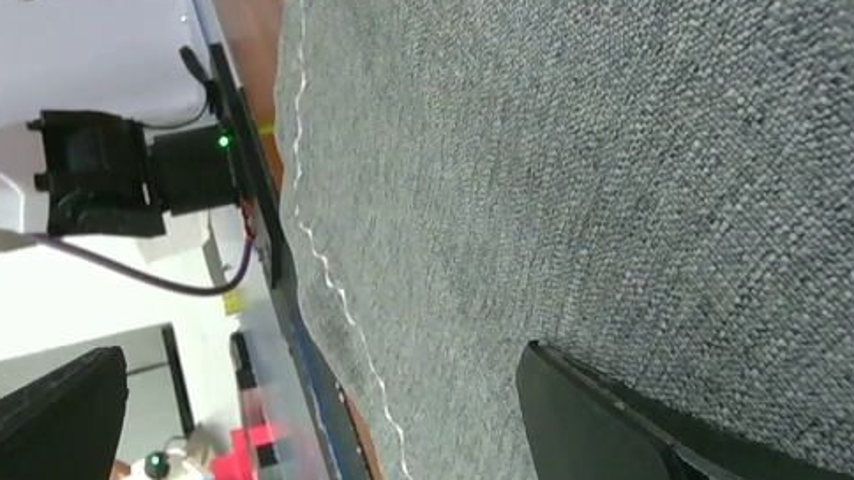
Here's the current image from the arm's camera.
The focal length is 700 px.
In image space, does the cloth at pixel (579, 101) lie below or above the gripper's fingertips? above
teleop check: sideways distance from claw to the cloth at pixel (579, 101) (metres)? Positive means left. -0.043
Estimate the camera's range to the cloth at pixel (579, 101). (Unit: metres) 0.114
